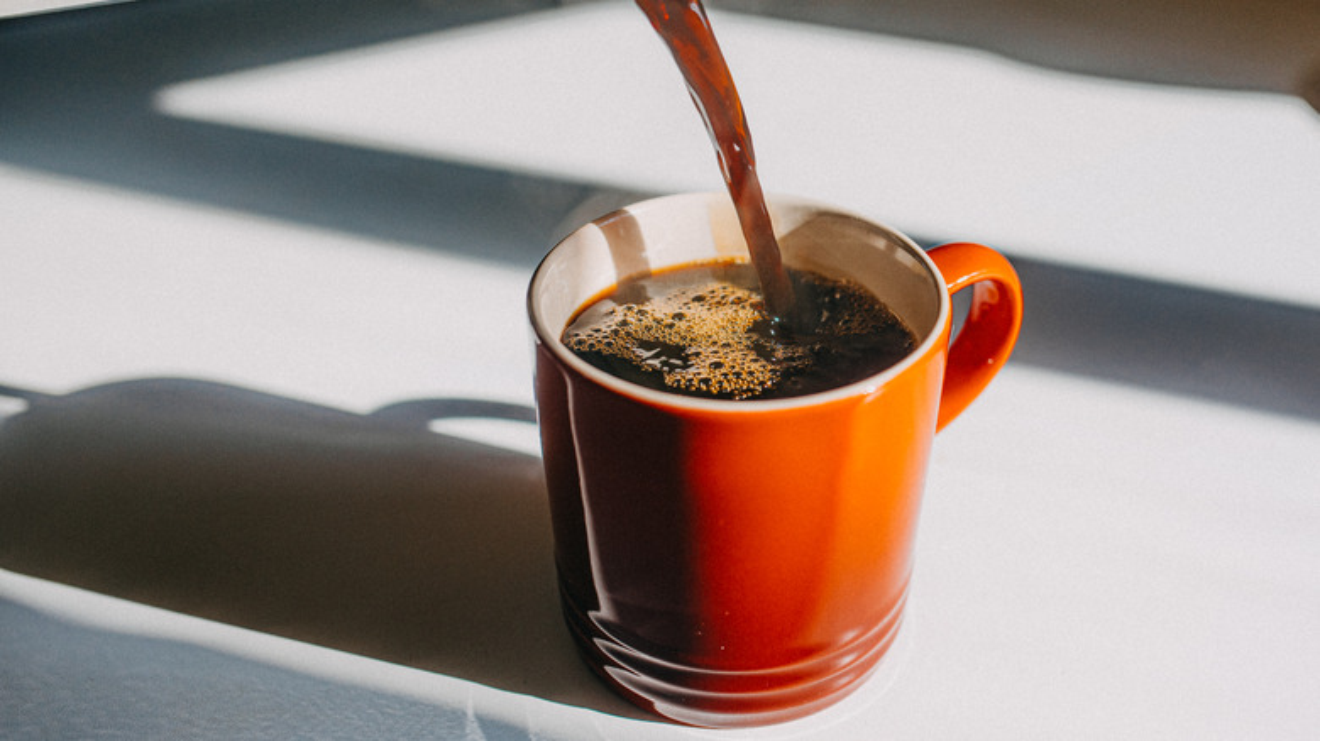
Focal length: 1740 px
Nearer to camera: the mug handle @ column 979, row 323, or the orange mug @ column 752, row 483?
a: the mug handle
b: the orange mug
b
please estimate depth for the black coffee @ column 735, row 334
a: 3.19 m
b: 1.58 m
c: 0.78 m
d: 0.39 m
d
How long is the mug rim @ column 740, row 405 physically?
a: 0.54 m
b: 0.15 m
c: 0.08 m
d: 0.29 m
c
Does the mug handle @ column 979, row 323 measure less than 0.03 m from side to side?
a: No
b: Yes
b
Before I do anything, I need to know how wide the orange mug @ column 752, row 483 is.
a: 0.04 m
b: 0.08 m
b
Work out how far the mug base @ column 730, row 686 is from the camera's viewpoint.
a: 0.19 m
b: 0.36 m
b
